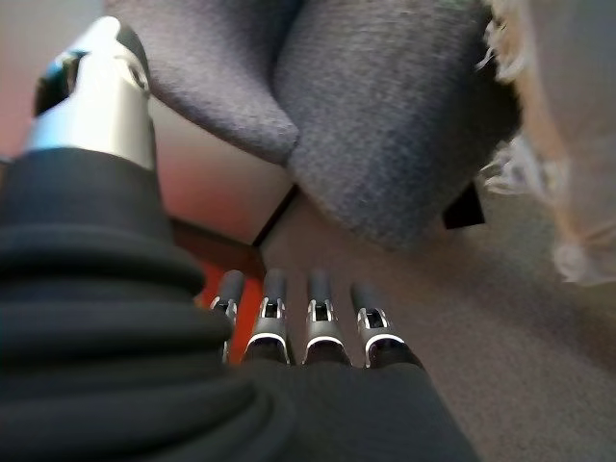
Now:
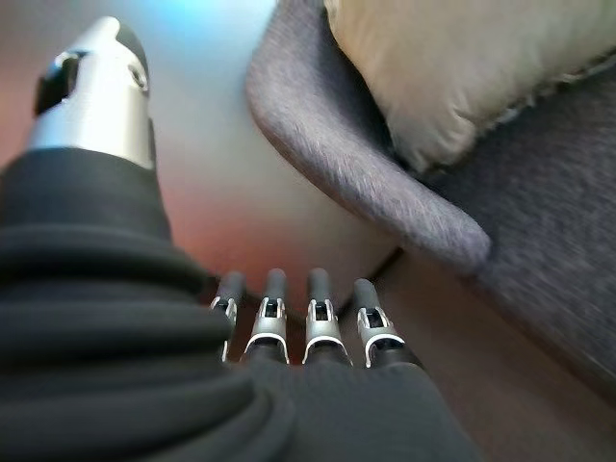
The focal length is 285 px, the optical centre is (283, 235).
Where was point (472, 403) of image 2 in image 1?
[315, 258]
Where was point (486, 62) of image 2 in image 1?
out of view
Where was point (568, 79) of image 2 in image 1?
out of view
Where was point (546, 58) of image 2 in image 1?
out of view
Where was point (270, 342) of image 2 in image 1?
on the gripper
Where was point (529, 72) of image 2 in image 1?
out of view
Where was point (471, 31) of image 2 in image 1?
out of view
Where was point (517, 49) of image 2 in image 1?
out of view
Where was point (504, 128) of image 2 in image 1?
out of view
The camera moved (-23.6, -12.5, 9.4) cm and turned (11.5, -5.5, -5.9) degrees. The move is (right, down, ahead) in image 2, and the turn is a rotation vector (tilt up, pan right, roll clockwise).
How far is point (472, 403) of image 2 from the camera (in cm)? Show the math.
Match in image 1: (315, 258)
Lens distortion: small
Corrected for the turn = (315, 258) rotated by (-11.5, 5.5, 5.9) degrees = (339, 323)
Parallax in x = 339 − 472 = -133 px
Pixels from centre = 339 − 283 = 56 px
Depth = (focal length × move right − pixels from centre × move ahead) / parallax = (285 × (-23.6) − 56 × 9.4) / (-133) = (-6726 − 526.4) / (-133) = -7252.4 / (-133) = 54.5 cm
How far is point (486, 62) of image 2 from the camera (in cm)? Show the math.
Match in image 1: out of view, so can't triangulate
Estimated depth ≈ 35.9 cm
